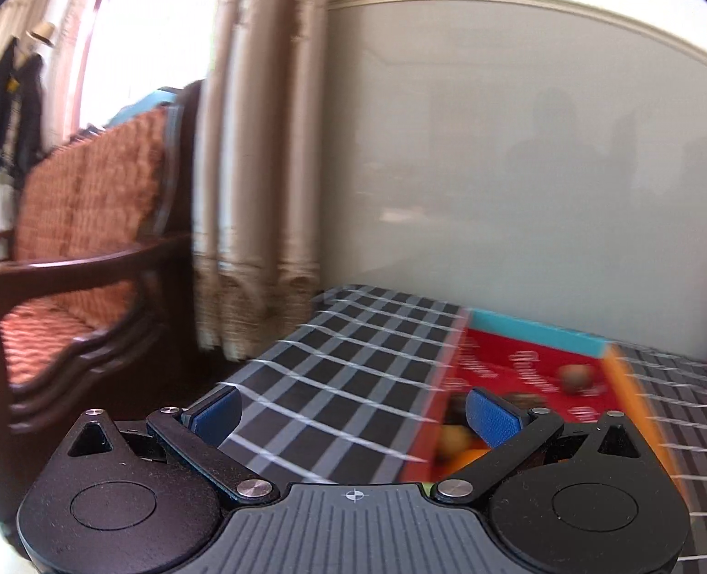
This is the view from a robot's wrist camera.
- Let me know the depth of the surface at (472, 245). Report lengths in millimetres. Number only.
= 521
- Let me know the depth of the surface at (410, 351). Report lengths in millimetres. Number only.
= 363
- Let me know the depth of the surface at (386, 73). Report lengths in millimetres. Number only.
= 502
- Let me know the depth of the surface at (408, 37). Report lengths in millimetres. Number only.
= 467
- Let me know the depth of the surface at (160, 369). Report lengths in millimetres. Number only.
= 586
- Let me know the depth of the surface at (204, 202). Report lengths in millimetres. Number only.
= 499
